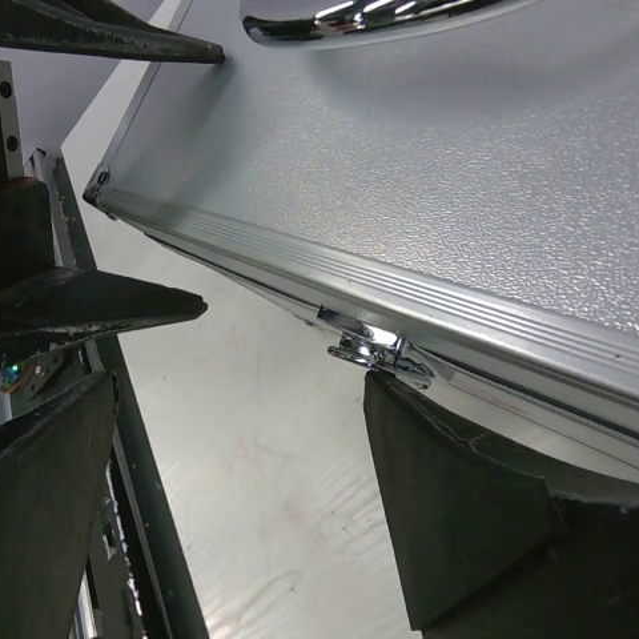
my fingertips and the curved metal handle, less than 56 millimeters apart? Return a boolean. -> false
